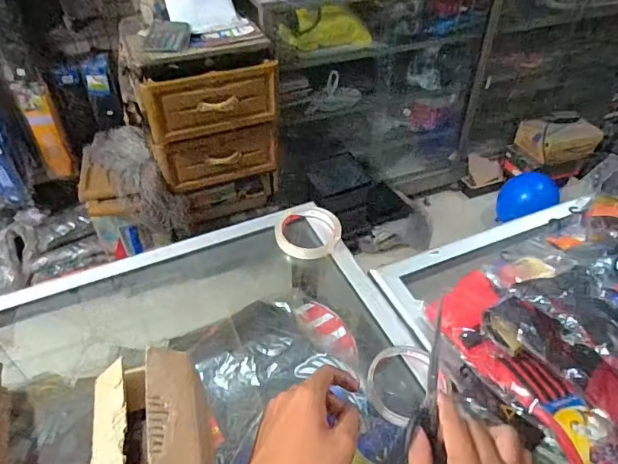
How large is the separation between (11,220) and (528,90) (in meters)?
2.35

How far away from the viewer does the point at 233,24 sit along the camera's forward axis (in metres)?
1.44

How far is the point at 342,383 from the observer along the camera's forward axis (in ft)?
1.47

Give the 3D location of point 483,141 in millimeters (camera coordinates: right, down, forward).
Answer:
(914, -474, 2378)

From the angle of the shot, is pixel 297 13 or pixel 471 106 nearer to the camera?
pixel 297 13

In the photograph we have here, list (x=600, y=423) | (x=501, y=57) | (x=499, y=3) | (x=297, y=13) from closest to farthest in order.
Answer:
1. (x=600, y=423)
2. (x=297, y=13)
3. (x=499, y=3)
4. (x=501, y=57)

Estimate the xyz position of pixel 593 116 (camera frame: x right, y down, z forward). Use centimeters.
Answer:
(151.0, -61.4, 240.9)

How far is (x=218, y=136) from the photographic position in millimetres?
1485

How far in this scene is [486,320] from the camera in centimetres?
46.8

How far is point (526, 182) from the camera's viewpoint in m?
2.06

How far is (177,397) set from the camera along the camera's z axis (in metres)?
0.38

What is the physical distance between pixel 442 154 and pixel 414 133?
19.6cm

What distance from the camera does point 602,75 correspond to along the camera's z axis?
7.380 ft

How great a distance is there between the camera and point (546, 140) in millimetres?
2134

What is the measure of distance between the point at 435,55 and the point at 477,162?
0.73m

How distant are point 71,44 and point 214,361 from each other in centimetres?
137.3

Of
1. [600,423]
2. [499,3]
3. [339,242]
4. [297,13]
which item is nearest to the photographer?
[600,423]

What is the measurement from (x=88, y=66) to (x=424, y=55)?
1267 millimetres

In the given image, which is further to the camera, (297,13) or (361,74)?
(361,74)

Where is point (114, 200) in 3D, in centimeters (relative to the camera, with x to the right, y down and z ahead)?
(-62.4, -10.1, 145.2)

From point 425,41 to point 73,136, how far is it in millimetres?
1397

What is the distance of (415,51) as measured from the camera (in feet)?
5.94

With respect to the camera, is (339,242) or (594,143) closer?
(339,242)
